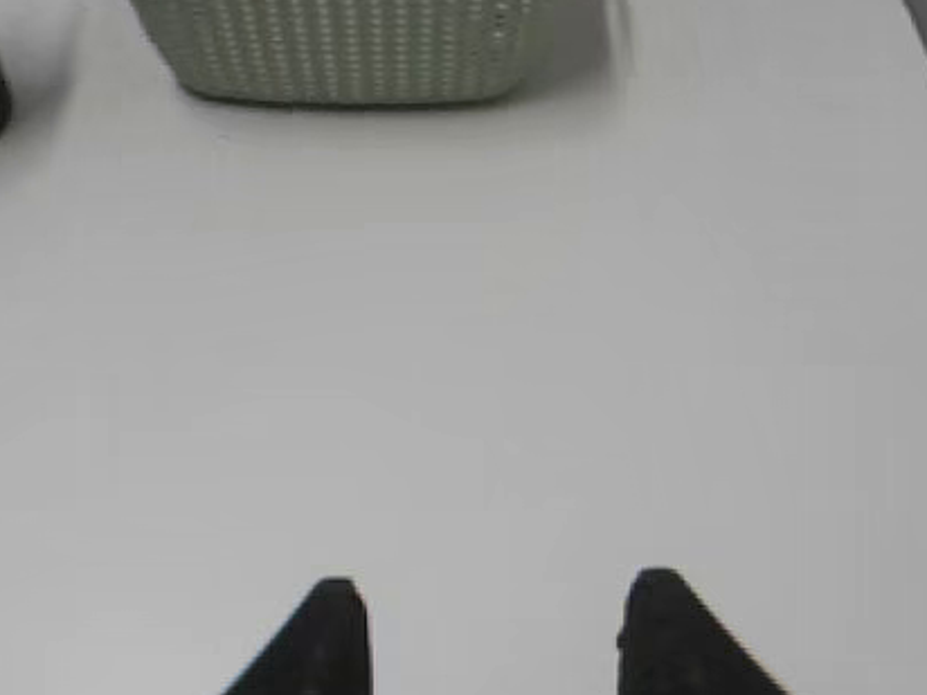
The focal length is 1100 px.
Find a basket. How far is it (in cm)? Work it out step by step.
Pixel: (271, 19)
Edge pixels: (142, 20), (547, 20)
Size in the image = 547 - 142 = 405 px
Physical size ≈ 17.3 cm
Depth = focal length × physical size / size in the image = 1100 × 17.3 / 405 = 47.0 cm
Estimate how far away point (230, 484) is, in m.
0.386
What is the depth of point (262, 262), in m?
0.449
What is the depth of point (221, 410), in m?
0.405
